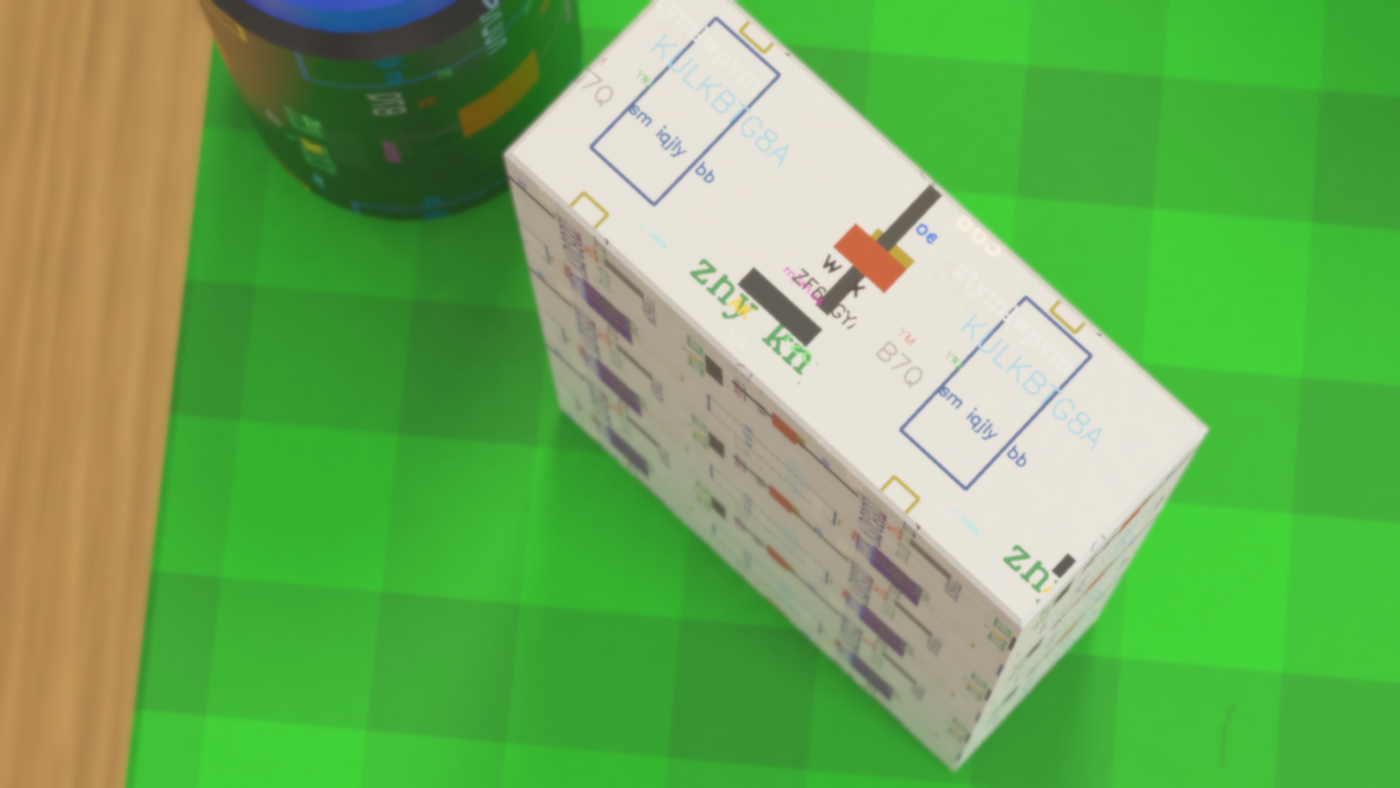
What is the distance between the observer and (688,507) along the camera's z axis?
0.700 meters

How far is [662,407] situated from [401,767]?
0.376 ft

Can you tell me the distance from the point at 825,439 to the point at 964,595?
0.029m

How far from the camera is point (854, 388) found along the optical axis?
0.545 meters

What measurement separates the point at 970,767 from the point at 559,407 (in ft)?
0.309

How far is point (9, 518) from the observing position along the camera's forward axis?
1552mm

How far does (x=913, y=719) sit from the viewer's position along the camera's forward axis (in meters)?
0.697

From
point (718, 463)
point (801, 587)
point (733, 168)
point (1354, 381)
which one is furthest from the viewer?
point (1354, 381)

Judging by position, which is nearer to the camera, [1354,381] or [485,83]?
[485,83]

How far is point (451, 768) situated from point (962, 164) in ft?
0.452

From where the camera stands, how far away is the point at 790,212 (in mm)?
549

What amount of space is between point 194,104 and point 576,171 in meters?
1.049

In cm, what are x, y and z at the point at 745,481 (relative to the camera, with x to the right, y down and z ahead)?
(0.7, 1.3, 62.4)

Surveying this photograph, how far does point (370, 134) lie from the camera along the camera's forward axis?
0.668 m

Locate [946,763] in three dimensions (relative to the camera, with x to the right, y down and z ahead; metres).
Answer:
(0.042, 0.063, 0.711)

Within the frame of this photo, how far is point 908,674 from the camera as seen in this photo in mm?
657

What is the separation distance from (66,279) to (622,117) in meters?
1.042

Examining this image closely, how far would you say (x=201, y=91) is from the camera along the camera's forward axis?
1.583 metres

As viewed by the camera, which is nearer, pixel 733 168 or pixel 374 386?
pixel 733 168

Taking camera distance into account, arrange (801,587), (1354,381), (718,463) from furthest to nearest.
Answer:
(1354,381), (801,587), (718,463)

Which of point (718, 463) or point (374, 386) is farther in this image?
point (374, 386)

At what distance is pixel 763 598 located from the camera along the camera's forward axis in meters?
0.719

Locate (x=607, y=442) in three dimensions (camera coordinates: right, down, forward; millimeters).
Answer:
(-16, 8, 713)
